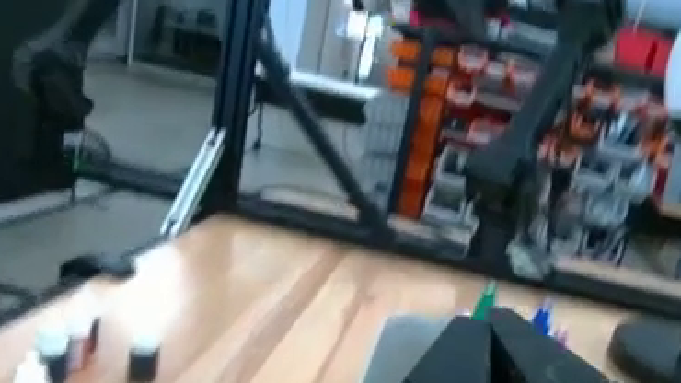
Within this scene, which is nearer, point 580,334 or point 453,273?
point 580,334

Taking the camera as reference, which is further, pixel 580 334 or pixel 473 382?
pixel 580 334

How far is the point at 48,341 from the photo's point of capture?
39.8 centimetres

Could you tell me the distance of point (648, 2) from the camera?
427.7 centimetres

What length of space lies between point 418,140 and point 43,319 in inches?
93.04

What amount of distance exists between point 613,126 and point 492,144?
1.634 metres

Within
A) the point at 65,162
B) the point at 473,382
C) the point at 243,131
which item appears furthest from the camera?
the point at 65,162

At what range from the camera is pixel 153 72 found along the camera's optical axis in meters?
5.271

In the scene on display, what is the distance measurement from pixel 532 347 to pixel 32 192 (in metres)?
3.366

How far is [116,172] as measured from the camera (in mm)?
855

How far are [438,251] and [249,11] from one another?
0.371m

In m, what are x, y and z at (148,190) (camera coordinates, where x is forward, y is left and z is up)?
(0.835, 0.249, -0.001)

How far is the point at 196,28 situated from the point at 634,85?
3.769m

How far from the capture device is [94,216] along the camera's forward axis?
3.173 meters

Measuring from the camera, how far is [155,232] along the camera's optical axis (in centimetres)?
71.2

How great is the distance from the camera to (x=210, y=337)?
499 millimetres

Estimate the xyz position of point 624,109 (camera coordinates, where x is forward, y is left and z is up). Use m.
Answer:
(2.110, -1.052, 0.306)

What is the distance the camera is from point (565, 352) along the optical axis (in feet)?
0.261

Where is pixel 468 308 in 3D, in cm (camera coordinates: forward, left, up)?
(64.0, -14.1, -12.9)

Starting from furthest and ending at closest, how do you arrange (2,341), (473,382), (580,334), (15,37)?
(15,37), (580,334), (2,341), (473,382)

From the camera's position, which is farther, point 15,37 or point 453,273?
point 15,37

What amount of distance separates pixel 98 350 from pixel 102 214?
115.81 inches

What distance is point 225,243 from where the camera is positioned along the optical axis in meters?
0.709
